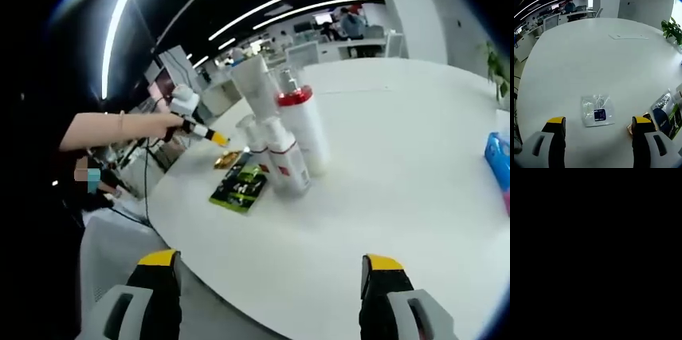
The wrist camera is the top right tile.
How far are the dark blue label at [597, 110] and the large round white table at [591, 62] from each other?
From the dark blue label at [597, 110] to the large round white table at [591, 62] it is 0.130 meters.
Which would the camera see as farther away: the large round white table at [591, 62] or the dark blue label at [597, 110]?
Measured from the camera, the farther of the large round white table at [591, 62] and the dark blue label at [597, 110] is the large round white table.
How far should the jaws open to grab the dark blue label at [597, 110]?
The dark blue label at [597, 110] is roughly 0.023 meters across.
